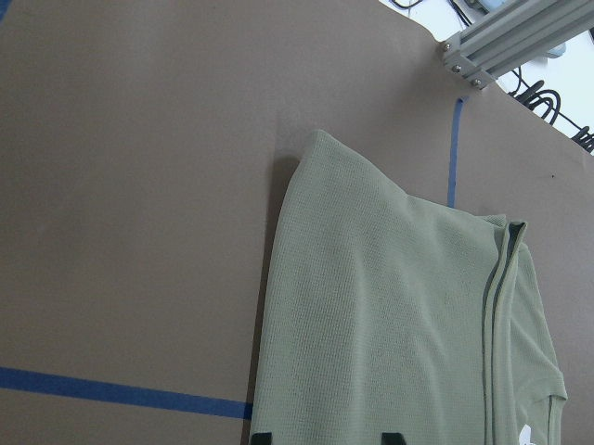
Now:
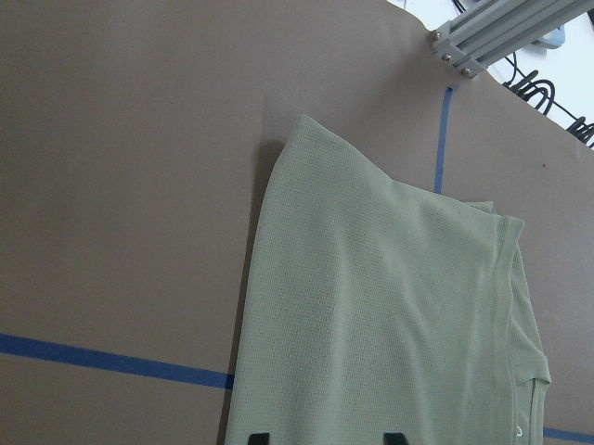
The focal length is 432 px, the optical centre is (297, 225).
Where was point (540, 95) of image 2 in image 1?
[545, 105]
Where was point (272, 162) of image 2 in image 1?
[287, 178]
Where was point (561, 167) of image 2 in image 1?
[569, 178]
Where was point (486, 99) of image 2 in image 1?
[496, 110]
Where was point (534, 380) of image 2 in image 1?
[550, 397]
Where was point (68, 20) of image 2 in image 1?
[76, 33]
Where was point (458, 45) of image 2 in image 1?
[468, 57]
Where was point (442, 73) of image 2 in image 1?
[452, 85]
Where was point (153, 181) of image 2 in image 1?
[166, 201]
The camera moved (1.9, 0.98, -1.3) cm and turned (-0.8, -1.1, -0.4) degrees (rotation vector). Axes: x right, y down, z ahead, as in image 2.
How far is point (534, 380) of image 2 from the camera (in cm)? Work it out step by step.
Match in image 1: (550, 397)
Lens distortion: small
Without the rotation = (550, 397) rotated by (0.8, 1.1, 0.4) degrees = (559, 394)
Shift in x = 559 − 534 = 25 px
Pixels from centre = 559 − 297 = 262 px
Depth = (focal length × move right − pixels from centre × move ahead) ÷ shift = (432 × 1.9 − 262 × (-1.3)) ÷ 25 = (820.8 − (-340.6)) ÷ 25 = 1161.4 ÷ 25 = 46.5 cm
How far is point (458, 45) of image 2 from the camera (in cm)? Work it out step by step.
Match in image 1: (468, 57)
Lens distortion: small
Without the rotation = (468, 57) rotated by (0.8, 1.1, 0.4) degrees = (480, 50)
Shift in x = 480 − 458 = 22 px
Pixels from centre = 480 − 297 = 183 px
Depth = (focal length × move right − pixels from centre × move ahead) ÷ shift = (432 × 1.9 − 183 × (-1.3)) ÷ 22 = (820.8 − (-237.9)) ÷ 22 = 1058.7 ÷ 22 = 48.1 cm
